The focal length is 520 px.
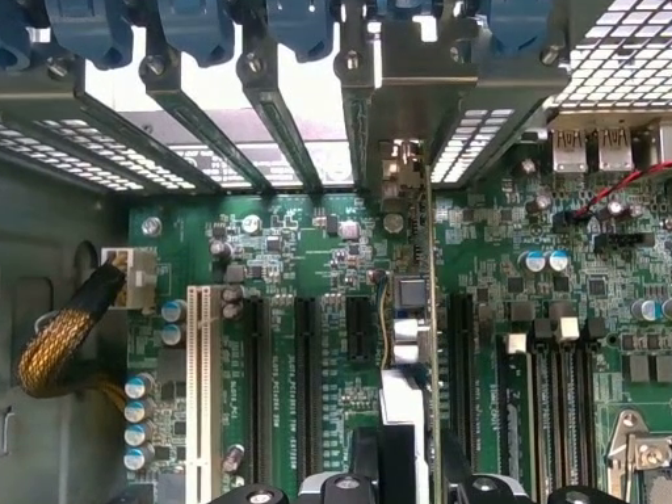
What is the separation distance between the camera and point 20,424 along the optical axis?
0.165 meters

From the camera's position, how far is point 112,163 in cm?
16.7

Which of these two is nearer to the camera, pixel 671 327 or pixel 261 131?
pixel 261 131

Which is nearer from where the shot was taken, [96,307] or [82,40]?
[82,40]

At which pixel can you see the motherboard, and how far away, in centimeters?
(314, 271), 21.4 centimeters

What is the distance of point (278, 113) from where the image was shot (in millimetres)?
124

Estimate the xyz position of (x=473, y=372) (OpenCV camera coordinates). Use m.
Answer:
(0.055, 0.048, 0.205)

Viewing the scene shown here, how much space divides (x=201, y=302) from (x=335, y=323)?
0.053 meters

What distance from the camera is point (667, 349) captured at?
20.1 centimetres

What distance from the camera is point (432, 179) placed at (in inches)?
7.66

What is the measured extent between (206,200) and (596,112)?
0.508 ft

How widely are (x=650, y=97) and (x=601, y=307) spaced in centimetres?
8.4

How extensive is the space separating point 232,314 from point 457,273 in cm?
9.2

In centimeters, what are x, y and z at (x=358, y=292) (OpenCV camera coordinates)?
(1.0, 1.6, 21.2)

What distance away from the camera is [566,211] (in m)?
0.203

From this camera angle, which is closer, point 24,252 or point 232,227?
point 24,252

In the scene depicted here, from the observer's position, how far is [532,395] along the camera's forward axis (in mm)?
202

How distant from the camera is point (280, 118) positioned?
0.417 ft

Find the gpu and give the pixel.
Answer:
(407, 324)
